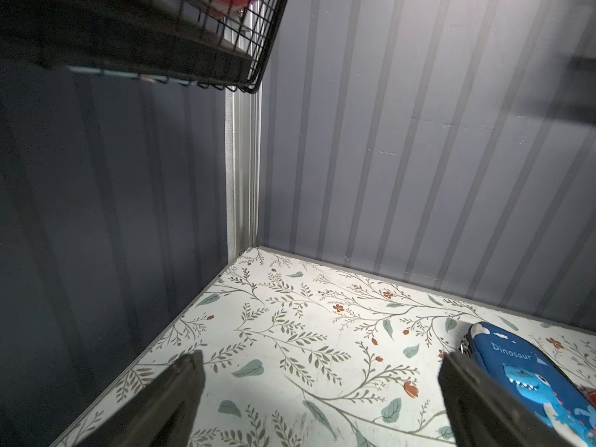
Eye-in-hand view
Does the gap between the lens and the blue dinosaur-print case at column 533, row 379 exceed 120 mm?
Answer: yes
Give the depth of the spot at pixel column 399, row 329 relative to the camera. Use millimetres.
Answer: 331 mm
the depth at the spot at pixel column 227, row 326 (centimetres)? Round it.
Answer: 32 cm
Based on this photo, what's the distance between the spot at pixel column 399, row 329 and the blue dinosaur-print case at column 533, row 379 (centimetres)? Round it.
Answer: 14 cm
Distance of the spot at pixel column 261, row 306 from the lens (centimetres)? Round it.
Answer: 35 cm
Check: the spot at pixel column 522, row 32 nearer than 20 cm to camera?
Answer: no
